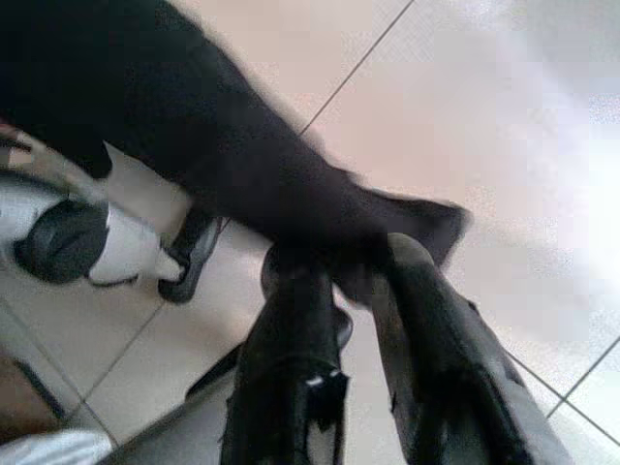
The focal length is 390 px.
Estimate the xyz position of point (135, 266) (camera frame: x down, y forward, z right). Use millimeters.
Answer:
(47, 469, -220)

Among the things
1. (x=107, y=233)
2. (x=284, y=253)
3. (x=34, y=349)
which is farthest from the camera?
(x=34, y=349)

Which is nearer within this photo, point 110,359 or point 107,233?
point 107,233

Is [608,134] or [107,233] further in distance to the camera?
[608,134]

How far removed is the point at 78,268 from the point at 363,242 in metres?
0.362

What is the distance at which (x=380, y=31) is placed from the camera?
0.618 metres

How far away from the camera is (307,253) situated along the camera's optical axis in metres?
0.095

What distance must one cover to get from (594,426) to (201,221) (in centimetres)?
67.8

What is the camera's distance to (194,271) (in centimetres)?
64.6

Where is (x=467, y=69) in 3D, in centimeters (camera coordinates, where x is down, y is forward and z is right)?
(-24.8, 58.3, 24.1)

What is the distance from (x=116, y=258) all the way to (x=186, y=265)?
8.55 inches

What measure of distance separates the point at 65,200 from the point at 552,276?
0.620 m

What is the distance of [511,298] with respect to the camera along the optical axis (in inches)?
22.13

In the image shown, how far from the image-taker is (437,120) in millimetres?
592

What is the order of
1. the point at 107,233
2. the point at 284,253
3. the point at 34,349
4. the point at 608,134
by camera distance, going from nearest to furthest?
the point at 284,253, the point at 107,233, the point at 608,134, the point at 34,349

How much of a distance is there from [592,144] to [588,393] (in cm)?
35.8

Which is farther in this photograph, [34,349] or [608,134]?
[34,349]

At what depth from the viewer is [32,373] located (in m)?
0.710

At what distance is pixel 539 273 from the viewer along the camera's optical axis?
55.3cm

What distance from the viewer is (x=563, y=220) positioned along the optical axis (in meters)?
0.549

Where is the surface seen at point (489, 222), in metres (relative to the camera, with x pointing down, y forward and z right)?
(-0.011, 0.571, 0.268)

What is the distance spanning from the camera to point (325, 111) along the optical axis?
63.6 centimetres

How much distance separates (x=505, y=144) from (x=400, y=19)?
0.263 meters
